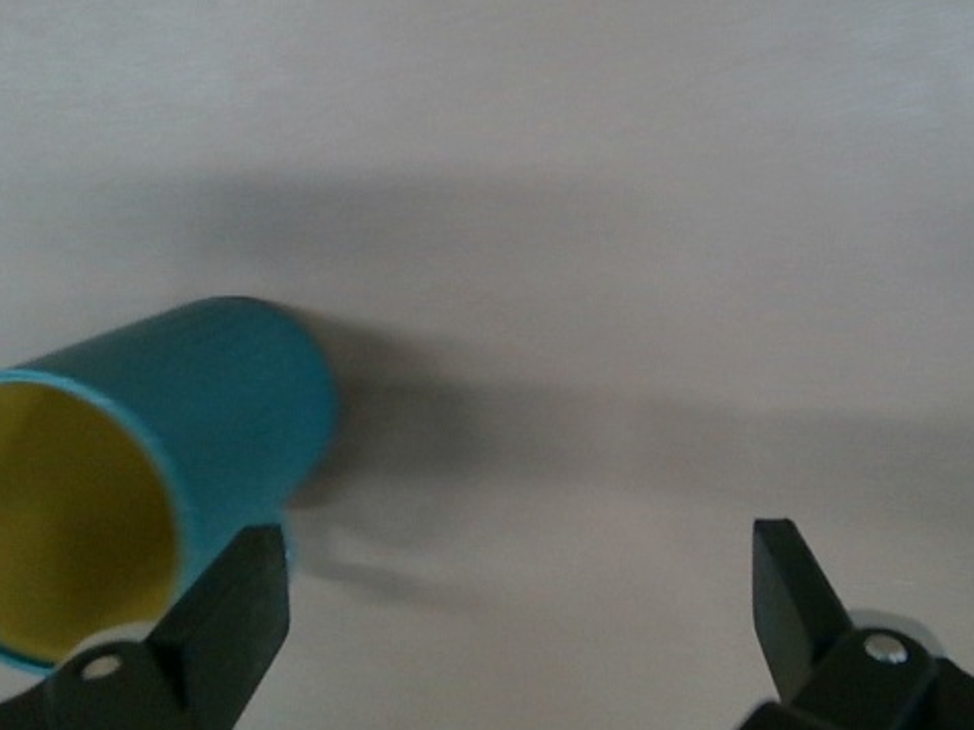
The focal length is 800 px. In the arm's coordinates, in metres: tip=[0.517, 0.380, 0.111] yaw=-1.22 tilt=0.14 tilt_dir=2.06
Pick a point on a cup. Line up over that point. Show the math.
Cup: pixel (46, 511)
Going straight down, the gripper lands at: (580, 382)
Gap right in the image ≈ -0.150 m
Gap up in the image ≈ -0.025 m
Image right, in the arm's axes = (cos(yaw), sin(yaw)) = (cos(-1.22), sin(-1.22)) = (0.344, -0.939)
Image up, in the arm's axes = (-sin(yaw), cos(yaw)) = (0.939, 0.344)
Move = gap right * image right + gap up * image up = -0.150 * (0.344, -0.939) + (-0.025) * (0.939, 0.344) = (-0.075, 0.132) m
Target = tip + move = (0.517, 0.380) + (-0.075, 0.132) = (0.442, 0.512) m
Distance to move = sqrt((-0.075)^2 + 0.132^2) = 0.152 m
Lined up before the move (within 0.02 m)? 0.152 >= 0.02, so no
